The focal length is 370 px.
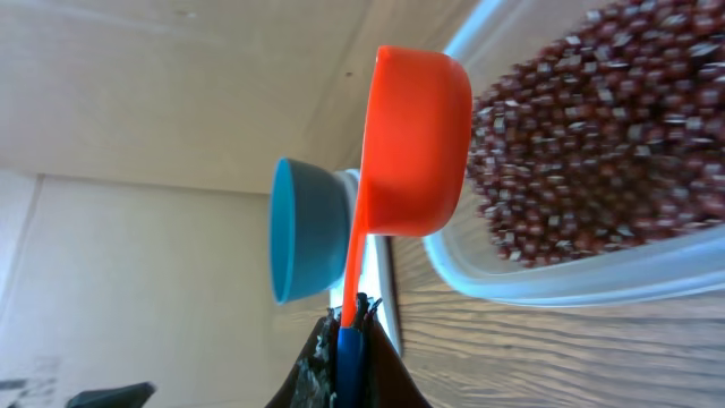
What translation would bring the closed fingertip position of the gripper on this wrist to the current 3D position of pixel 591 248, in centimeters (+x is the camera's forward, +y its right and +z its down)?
(4.9, 9.1, -1.7)

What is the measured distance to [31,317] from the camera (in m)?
0.964

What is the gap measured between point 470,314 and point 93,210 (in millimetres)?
1165

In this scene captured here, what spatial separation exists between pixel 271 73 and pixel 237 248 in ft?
2.361

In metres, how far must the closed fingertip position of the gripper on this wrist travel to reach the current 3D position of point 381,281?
0.277

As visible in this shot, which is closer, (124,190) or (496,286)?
(496,286)

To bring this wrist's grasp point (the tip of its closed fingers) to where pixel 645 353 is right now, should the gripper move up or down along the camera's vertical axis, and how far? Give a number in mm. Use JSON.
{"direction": "down", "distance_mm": 30}

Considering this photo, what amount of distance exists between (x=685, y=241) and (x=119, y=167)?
3.717 ft

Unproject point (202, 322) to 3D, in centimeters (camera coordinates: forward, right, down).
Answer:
(109.6, -47.2, 36.0)

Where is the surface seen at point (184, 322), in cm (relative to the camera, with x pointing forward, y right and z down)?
(107.8, -51.8, 35.4)

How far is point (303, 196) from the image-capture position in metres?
0.362

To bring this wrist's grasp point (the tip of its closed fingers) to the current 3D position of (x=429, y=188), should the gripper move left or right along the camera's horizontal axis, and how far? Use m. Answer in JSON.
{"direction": "right", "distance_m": 0.019}

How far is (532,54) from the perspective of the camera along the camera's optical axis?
164mm

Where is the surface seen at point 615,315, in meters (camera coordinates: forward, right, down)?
(0.170, 0.119, 0.053)

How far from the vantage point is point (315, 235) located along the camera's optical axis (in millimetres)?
360

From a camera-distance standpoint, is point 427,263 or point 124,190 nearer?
point 427,263

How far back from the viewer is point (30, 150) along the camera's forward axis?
0.856 m

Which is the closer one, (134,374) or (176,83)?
(176,83)

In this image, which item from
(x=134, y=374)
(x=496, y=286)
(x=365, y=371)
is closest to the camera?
(x=365, y=371)

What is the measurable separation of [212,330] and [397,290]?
924mm

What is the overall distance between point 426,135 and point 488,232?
0.346 feet

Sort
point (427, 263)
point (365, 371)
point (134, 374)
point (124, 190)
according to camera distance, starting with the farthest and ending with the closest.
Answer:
point (124, 190)
point (134, 374)
point (427, 263)
point (365, 371)

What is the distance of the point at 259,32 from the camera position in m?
0.527

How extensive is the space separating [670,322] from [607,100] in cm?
9.4

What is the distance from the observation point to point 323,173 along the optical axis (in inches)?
15.82

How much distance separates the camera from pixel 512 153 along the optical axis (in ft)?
0.582

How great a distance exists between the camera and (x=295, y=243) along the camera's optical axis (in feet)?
1.141
